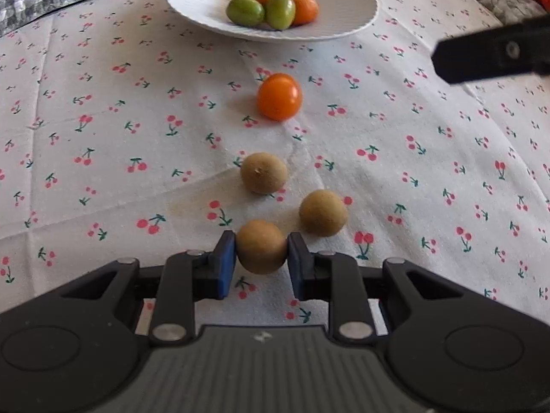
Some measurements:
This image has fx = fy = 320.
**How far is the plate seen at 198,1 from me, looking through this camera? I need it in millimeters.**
approximately 283 millimeters

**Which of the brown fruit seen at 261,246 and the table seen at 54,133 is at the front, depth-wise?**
the brown fruit

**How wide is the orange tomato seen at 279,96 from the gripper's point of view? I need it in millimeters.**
approximately 33 millimeters

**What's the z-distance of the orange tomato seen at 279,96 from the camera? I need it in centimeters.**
approximately 21.7 centimeters

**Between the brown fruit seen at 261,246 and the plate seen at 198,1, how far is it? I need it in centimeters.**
approximately 25.4 centimeters

